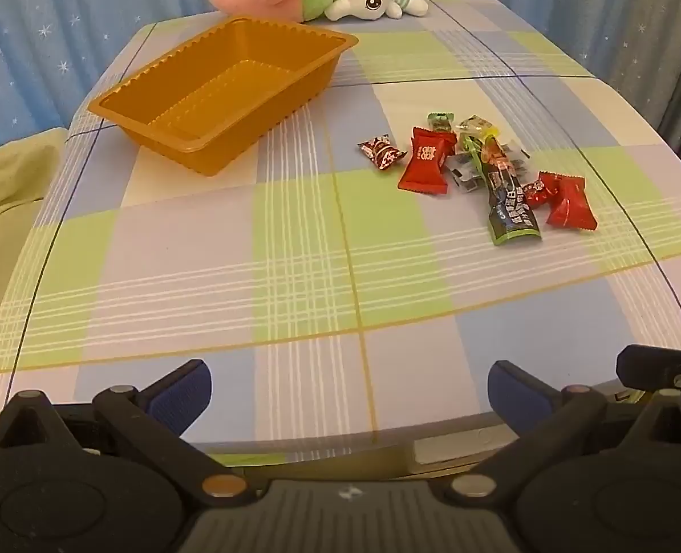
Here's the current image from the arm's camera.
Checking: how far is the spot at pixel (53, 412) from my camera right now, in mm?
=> 73 mm
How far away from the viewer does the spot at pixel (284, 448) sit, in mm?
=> 259 mm
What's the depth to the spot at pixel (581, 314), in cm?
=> 30.0 cm
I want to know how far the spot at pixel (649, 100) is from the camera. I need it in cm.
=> 106.7 cm
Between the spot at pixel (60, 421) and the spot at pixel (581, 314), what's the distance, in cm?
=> 33.9 cm
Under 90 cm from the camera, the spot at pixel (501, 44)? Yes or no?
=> yes
